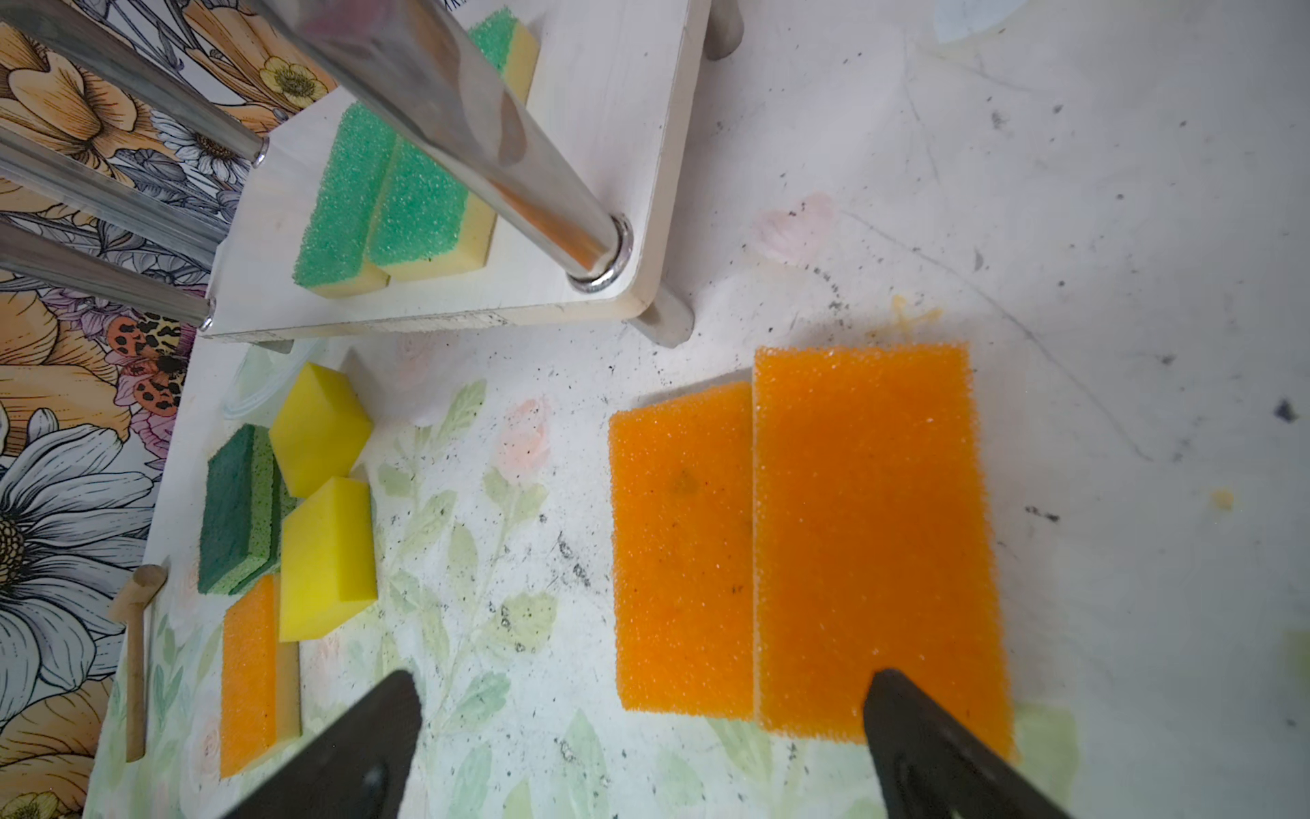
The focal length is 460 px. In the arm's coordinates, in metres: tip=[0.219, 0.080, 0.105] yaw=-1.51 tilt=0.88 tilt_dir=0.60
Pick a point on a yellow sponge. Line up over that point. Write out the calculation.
Yellow sponge: pixel (329, 572)
Spot straight below the gripper: (743, 646)
Offset right in the picture: about -0.281 m
Offset up in the picture: about 0.018 m
Picture right, in the arm's axes = (cos(yaw), sin(yaw)) = (cos(-1.51), sin(-1.51)) = (0.061, -0.998)
Picture up, in the arm's axes = (-sin(yaw), cos(yaw)) = (0.998, 0.061)
Move = offset right * picture right + offset up * picture up = -0.281 * (0.061, -0.998) + 0.018 * (0.998, 0.061) = (0.001, 0.282) m
Goal = tip + move = (0.219, 0.080) + (0.001, 0.282) = (0.220, 0.362) m
Length of the move = sqrt(0.001^2 + 0.282^2) = 0.282 m
Lined up already (within 0.02 m)? 0.282 >= 0.02, so no
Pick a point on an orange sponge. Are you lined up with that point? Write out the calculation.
Orange sponge: pixel (679, 445)
Spot straight below the gripper: (743, 646)
Offset right in the picture: about -0.029 m
Offset up in the picture: about 0.069 m
Picture right, in the arm's axes = (cos(yaw), sin(yaw)) = (cos(-1.51), sin(-1.51)) = (0.061, -0.998)
Picture up, in the arm's axes = (-sin(yaw), cos(yaw)) = (0.998, 0.061)
Move = offset right * picture right + offset up * picture up = -0.029 * (0.061, -0.998) + 0.069 * (0.998, 0.061) = (0.067, 0.033) m
Goal = tip + move = (0.219, 0.080) + (0.067, 0.033) = (0.286, 0.113) m
Length of the move = sqrt(0.067^2 + 0.033^2) = 0.075 m
Lined up (within 0.02 m)? 0.075 >= 0.02, so no
